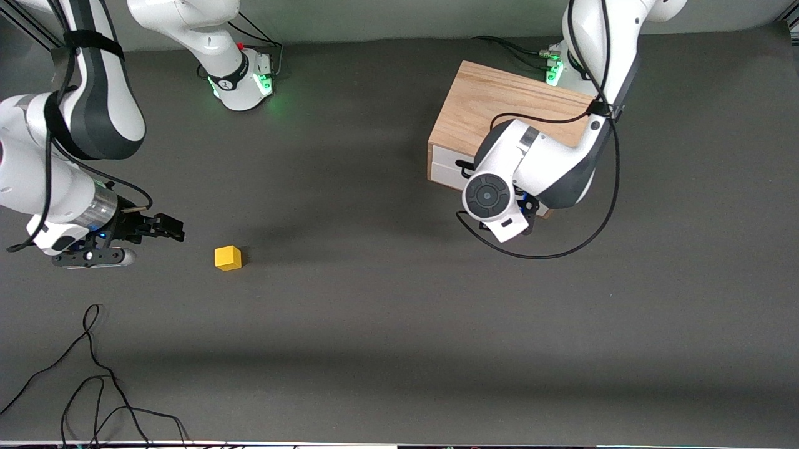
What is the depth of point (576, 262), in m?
1.056
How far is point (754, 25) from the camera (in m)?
1.291
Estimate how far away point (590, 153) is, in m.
0.615
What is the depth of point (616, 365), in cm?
96.4
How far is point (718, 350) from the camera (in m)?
0.964
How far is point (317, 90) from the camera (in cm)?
128.0
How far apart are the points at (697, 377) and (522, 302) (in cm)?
42.3
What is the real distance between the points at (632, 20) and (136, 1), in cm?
100.7
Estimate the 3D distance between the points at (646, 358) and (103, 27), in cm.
122.7
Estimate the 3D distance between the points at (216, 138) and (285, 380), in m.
0.743
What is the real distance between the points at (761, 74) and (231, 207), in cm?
162.7
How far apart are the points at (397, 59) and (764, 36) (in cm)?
115.5
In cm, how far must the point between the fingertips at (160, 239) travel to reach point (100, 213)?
19.9
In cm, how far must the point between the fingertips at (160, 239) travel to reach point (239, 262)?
27.9
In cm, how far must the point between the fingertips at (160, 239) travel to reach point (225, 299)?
28.9
